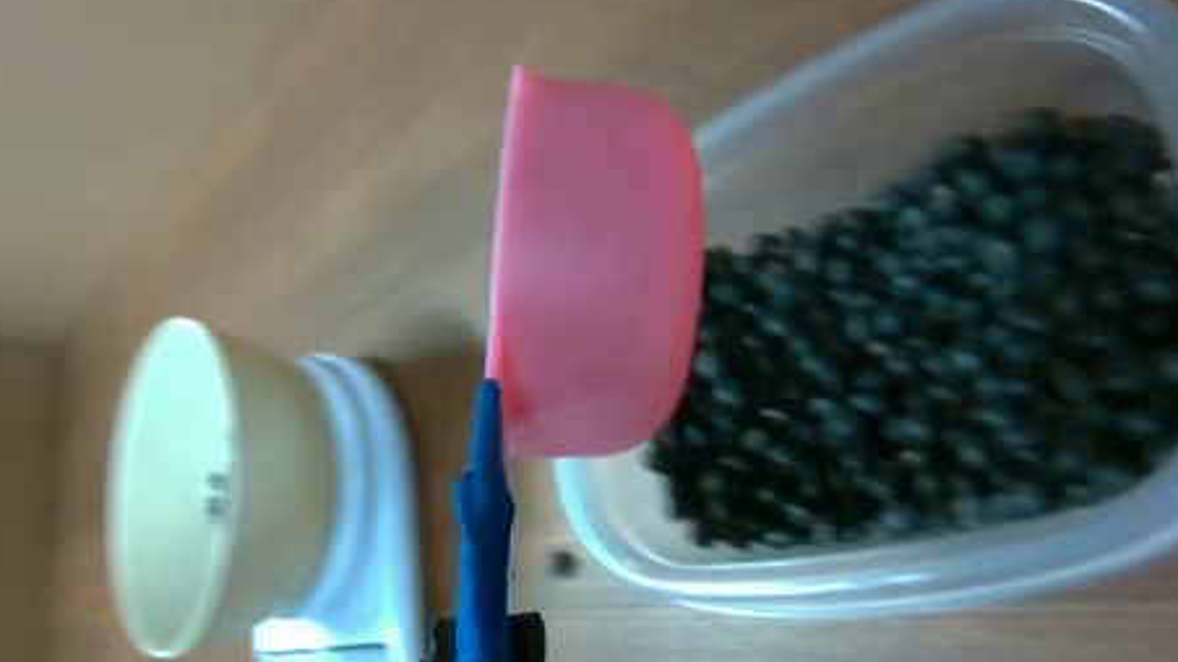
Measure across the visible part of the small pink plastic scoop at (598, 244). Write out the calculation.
True span ≈ 6.5 cm
Edge pixels: (586, 453), (608, 84)
Apparent span = √((608 − 586)² + (453 − 84)²) = 370 px
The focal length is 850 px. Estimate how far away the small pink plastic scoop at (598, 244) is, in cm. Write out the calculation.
Distance = focal length × true span / apparent span = 850 × 6.5 / 370 = 14.9 cm
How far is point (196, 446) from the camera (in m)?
0.496
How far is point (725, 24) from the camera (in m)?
0.303
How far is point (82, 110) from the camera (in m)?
0.656
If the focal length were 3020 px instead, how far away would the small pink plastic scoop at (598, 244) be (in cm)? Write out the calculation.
Distance = focal length × true span / apparent span = 3020 × 6.5 / 370 = 53.1 cm
